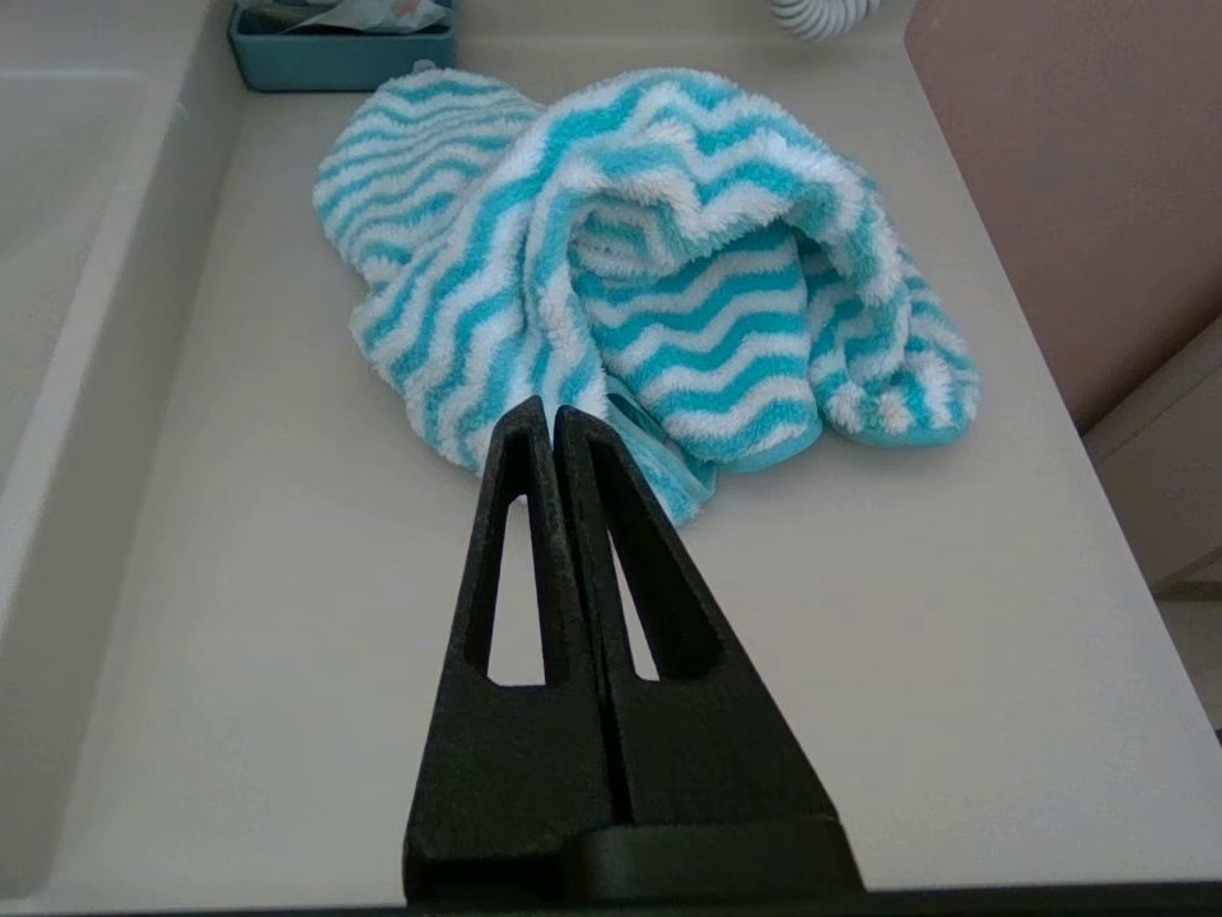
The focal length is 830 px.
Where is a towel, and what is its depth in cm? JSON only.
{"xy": [628, 256], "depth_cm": 27.5}
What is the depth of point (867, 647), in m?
0.28
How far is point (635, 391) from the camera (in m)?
0.29
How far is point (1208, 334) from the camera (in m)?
0.59
